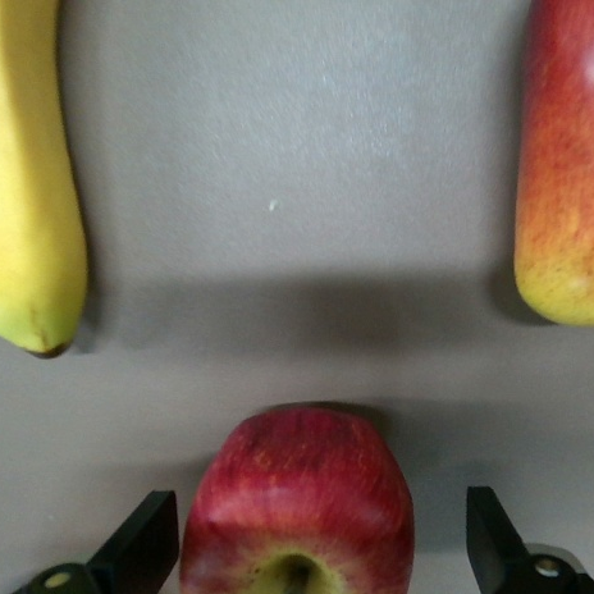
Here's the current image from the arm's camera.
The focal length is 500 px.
Prompt: After turning the image 90 degrees counterclockwise, is the banana above or below the apple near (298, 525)?
Response: below

Prompt: Was the camera aimed too far left to have the banana centred?
Response: no

